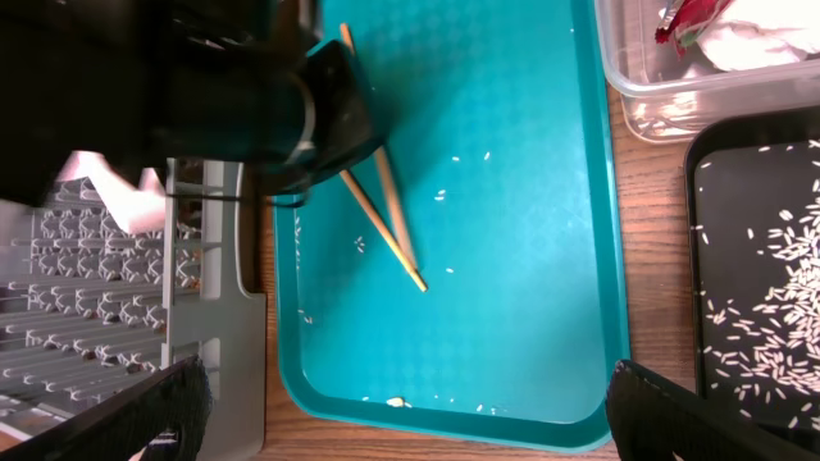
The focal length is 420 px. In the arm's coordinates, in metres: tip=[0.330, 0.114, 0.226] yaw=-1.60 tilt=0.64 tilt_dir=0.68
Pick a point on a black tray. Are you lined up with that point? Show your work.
Black tray: pixel (756, 183)
Going straight down, the gripper lands at: (547, 289)
Offset right in the image: about 0.122 m
Offset up in the image: about 0.069 m
Image right, in the arm's axes = (cos(yaw), sin(yaw)) = (cos(-1.60), sin(-1.60)) = (-0.029, -1.000)
Image up, in the arm's axes = (-sin(yaw), cos(yaw)) = (1.000, -0.029)
Move = offset right * image right + offset up * image up = 0.122 * (-0.029, -1.000) + 0.069 * (1.000, -0.029) = (0.065, -0.124) m
Target = tip + move = (0.330, 0.114) + (0.065, -0.124) = (0.395, -0.010) m
Distance to move = sqrt(0.065^2 + (-0.124)^2) = 0.140 m
Lined up (within 0.02 m)? 0.140 >= 0.02, so no
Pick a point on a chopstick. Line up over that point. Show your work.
Chopstick: pixel (382, 164)
Going straight down, the gripper lands at: (547, 289)
Offset right in the image: about -0.138 m
Offset up in the image: about 0.103 m
Image right, in the arm's axes = (cos(yaw), sin(yaw)) = (cos(-1.60), sin(-1.60)) = (-0.029, -1.000)
Image up, in the arm's axes = (-sin(yaw), cos(yaw)) = (1.000, -0.029)
Move = offset right * image right + offset up * image up = -0.138 * (-0.029, -1.000) + 0.103 * (1.000, -0.029) = (0.107, 0.135) m
Target = tip + move = (0.330, 0.114) + (0.107, 0.135) = (0.437, 0.249) m
Distance to move = sqrt(0.107^2 + 0.135^2) = 0.172 m
Already lined up (within 0.02 m)? 0.172 >= 0.02, so no
